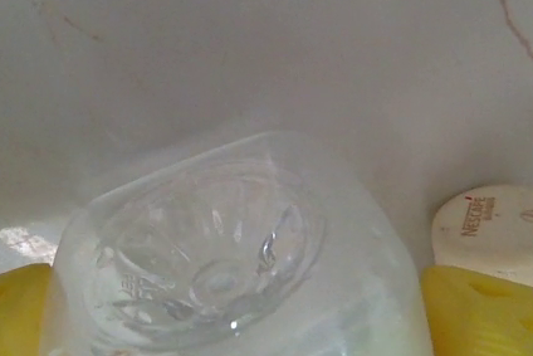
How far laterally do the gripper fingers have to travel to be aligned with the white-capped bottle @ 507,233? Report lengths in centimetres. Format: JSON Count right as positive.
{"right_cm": 5.9}
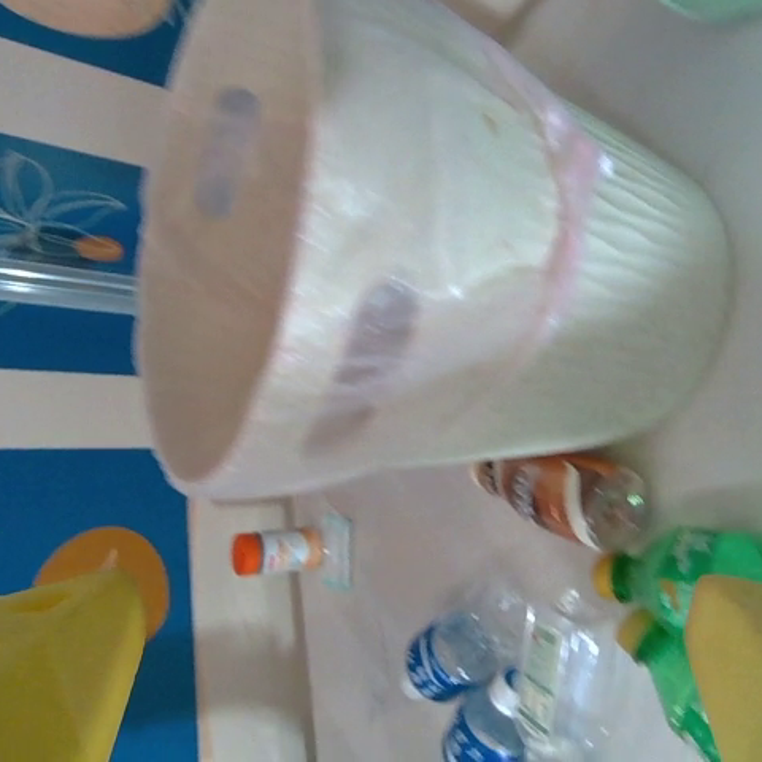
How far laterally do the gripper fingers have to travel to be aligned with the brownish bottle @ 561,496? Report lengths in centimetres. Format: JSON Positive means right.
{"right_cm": 9.7}
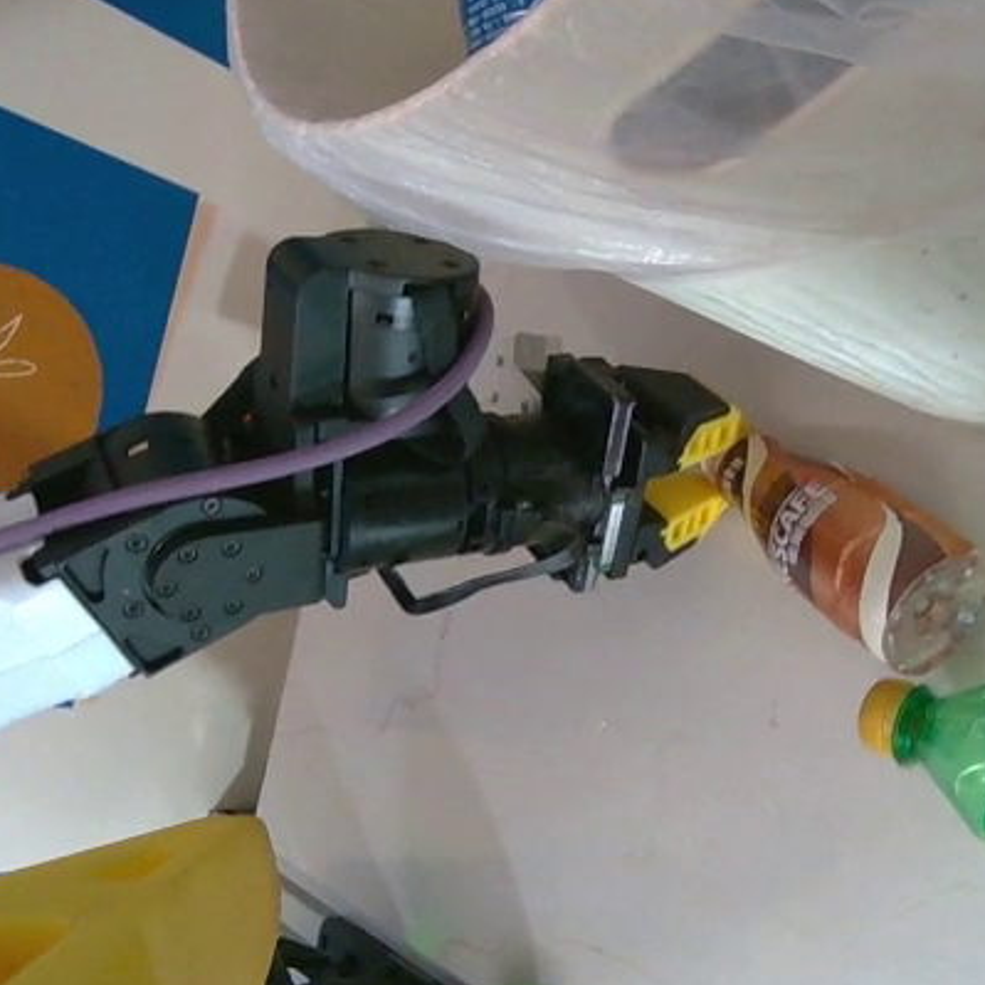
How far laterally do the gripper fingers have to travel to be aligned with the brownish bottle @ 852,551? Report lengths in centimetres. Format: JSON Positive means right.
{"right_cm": 7.8}
